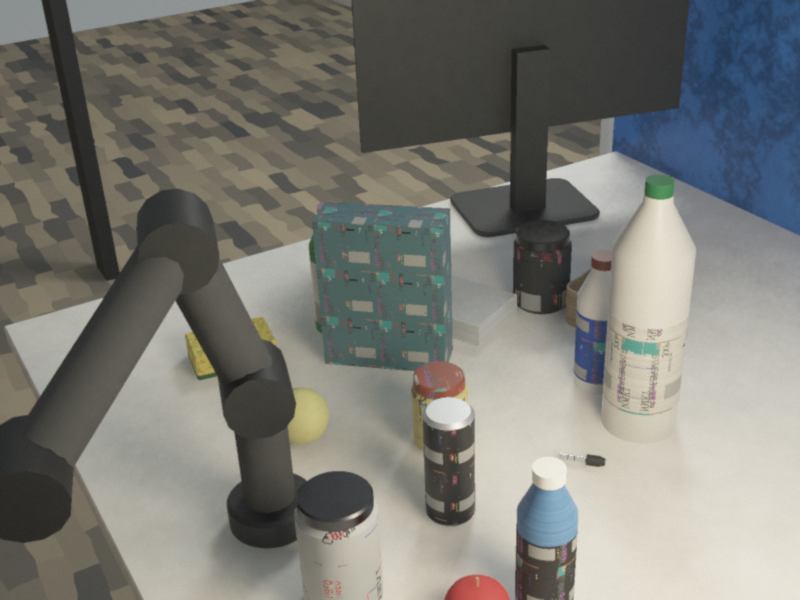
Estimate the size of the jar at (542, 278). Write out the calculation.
Actual size ~ 13.0 cm
Edge pixels: (542, 220), (542, 313)
Size in pixels = 313 - 220 = 93 px
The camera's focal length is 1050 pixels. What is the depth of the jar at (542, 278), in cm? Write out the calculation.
Distance from the camera = focal length * actual size / size in pixels = 1050 * 13.0 / 93 = 146.8 cm
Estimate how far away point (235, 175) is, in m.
3.575
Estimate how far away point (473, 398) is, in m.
1.304
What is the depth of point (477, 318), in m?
1.409
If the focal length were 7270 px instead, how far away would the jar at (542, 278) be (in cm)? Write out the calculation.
Distance from the camera = focal length * actual size / size in pixels = 7270 * 13.0 / 93 = 1016.2 cm
